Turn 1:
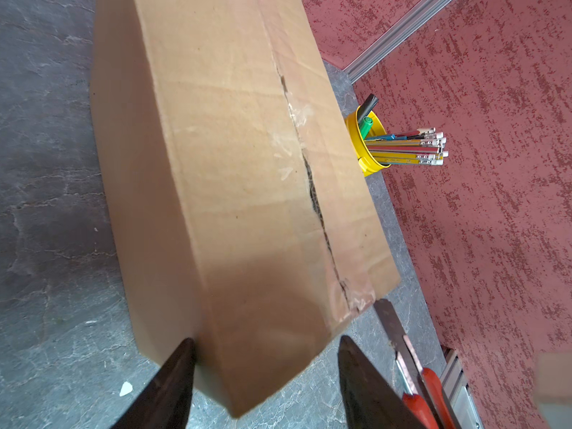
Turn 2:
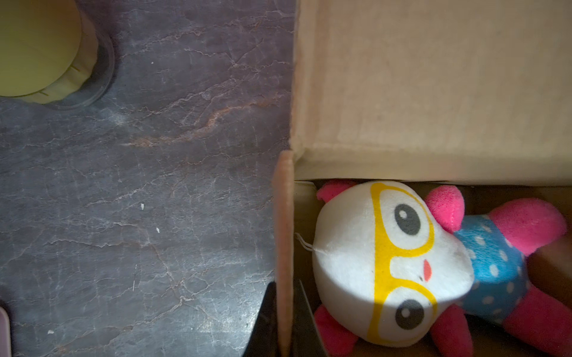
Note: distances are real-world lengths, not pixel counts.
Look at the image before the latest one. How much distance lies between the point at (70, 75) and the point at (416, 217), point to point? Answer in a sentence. The vector from the point at (70, 75) to the point at (416, 217) has a length of 70.3 cm.
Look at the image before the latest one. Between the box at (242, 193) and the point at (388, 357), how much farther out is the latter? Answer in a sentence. The depth of the point at (388, 357) exceeds that of the box at (242, 193) by 32.9 cm.
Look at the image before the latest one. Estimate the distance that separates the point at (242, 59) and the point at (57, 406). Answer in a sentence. The point at (57, 406) lies at a distance from the point at (242, 59) of about 23.7 cm.
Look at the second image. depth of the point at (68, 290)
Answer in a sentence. Along the camera's viewing axis, the point at (68, 290) is 20.7 cm out.
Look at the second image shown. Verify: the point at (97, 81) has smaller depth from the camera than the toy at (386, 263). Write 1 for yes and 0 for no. 0
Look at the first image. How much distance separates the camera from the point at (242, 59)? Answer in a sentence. The point at (242, 59) appears at a camera distance of 11.8 cm.
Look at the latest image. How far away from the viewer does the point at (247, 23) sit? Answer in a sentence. The point at (247, 23) has a depth from the camera of 23.8 cm.
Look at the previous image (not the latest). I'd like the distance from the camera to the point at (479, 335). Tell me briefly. The depth at the point at (479, 335) is 57.9 cm.
